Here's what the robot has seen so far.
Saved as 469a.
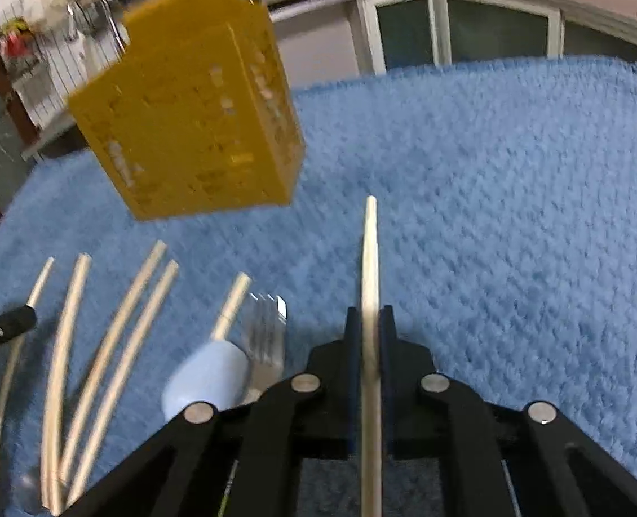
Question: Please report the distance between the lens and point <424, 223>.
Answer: 198 mm

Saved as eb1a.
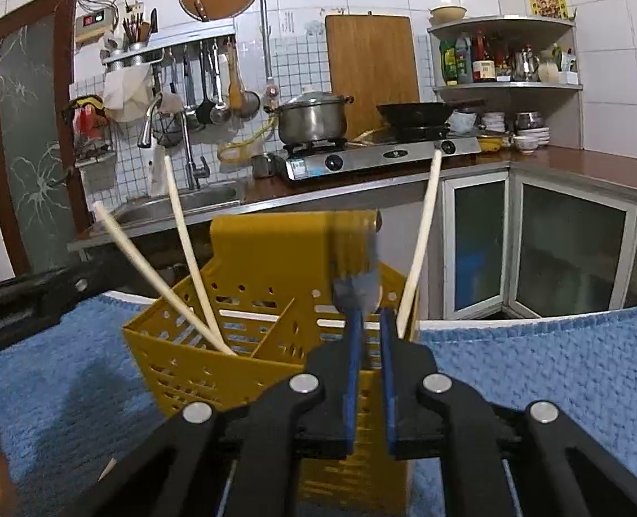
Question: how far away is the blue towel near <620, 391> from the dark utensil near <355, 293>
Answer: 252 mm

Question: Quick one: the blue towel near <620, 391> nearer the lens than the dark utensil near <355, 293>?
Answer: no

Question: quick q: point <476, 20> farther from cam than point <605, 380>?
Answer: yes

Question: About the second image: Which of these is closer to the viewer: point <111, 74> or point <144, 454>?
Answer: point <144, 454>

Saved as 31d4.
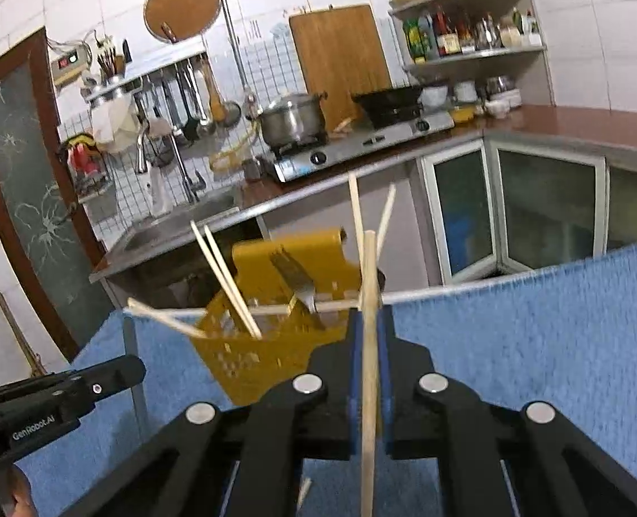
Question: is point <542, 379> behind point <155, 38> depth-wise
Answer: no

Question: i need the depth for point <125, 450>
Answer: 321 mm

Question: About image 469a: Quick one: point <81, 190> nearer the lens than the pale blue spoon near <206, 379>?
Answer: no

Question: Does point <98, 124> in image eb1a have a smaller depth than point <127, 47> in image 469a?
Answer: no

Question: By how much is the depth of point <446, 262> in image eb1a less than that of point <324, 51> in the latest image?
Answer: 238 mm

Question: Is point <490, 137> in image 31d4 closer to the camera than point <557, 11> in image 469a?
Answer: no

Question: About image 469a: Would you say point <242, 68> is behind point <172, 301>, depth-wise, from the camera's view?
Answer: no

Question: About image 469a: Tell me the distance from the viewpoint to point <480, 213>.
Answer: 192 mm

